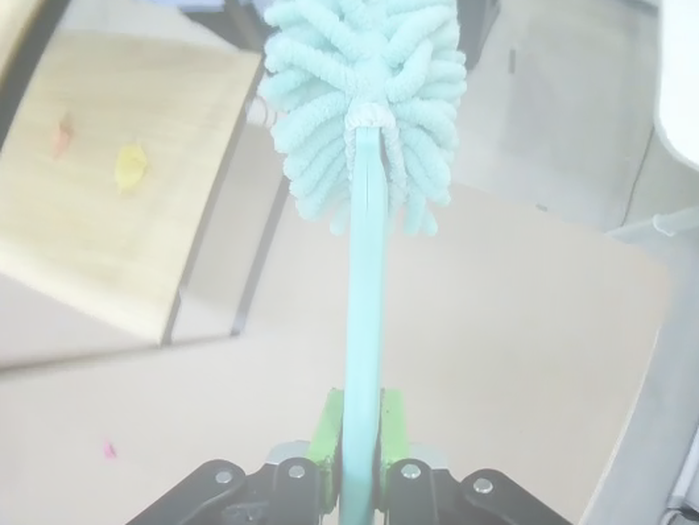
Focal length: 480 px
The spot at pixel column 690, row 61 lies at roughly 431 millimetres from the camera.
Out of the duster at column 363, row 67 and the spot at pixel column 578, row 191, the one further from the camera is the spot at pixel column 578, row 191.
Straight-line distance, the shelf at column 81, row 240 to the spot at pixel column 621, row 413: 491 millimetres.
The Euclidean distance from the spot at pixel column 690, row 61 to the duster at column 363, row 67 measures 545 millimetres.
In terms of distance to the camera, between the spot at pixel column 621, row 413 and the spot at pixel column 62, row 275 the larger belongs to the spot at pixel column 621, row 413.
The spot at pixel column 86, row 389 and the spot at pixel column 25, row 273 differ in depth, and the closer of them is the spot at pixel column 25, row 273.
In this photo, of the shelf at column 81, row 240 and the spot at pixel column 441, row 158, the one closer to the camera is the spot at pixel column 441, row 158.
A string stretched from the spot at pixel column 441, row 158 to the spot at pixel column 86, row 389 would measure 463 millimetres.
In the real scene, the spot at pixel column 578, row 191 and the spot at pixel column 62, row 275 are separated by 1312 millimetres, point to point.
